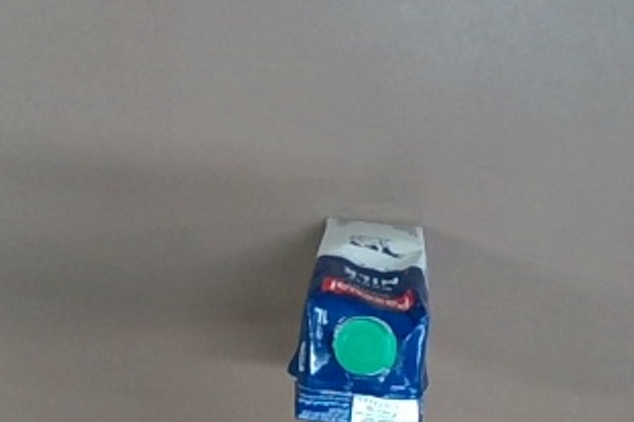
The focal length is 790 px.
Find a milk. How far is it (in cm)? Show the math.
Location: (362, 352)
Opposite edges: (303, 320), (426, 330)
Apparent size = sqrt((426 - 303)^2 + (330 - 320)^2) = 123 px
Real size ≈ 6.9 cm
Distance = focal length * real size / apparent size = 790 * 6.9 / 123 = 44.3 cm
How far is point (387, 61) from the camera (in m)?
0.588
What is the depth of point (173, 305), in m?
0.647
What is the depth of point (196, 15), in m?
0.588
